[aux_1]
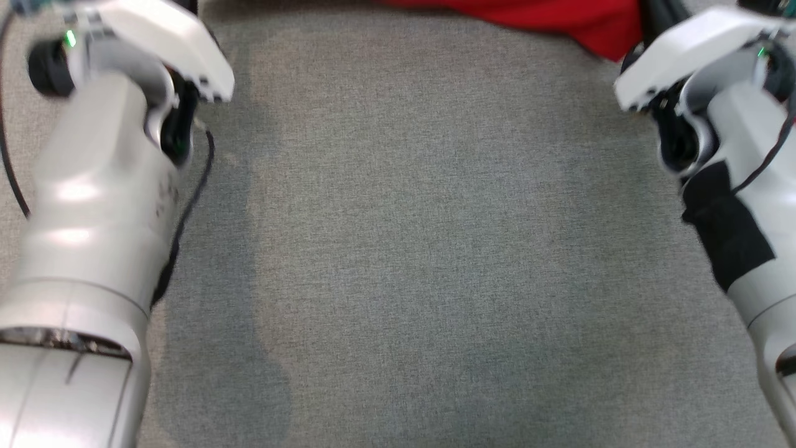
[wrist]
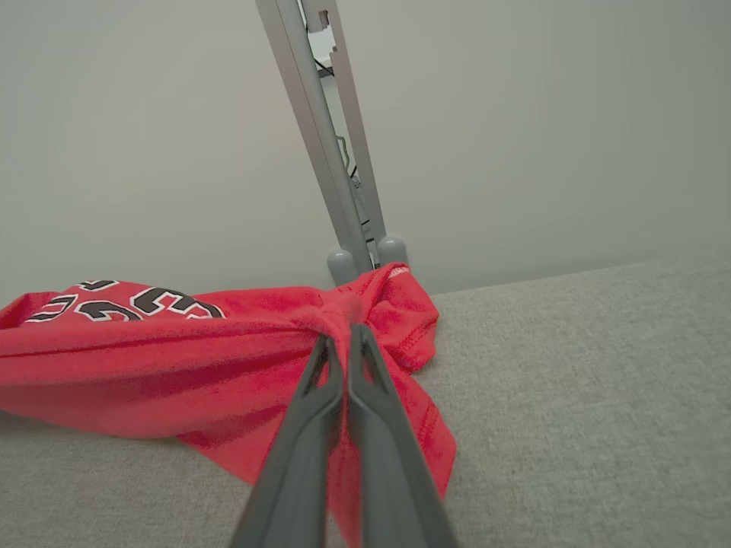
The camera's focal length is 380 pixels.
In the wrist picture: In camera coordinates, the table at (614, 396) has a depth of 174 mm.
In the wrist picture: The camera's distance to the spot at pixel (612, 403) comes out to 171 mm.
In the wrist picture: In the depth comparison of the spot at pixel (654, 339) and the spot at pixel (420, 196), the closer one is the spot at pixel (654, 339).
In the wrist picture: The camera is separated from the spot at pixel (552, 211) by 415 mm.
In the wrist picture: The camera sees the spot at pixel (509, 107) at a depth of 367 mm.
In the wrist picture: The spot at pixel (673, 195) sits 408 mm from the camera.
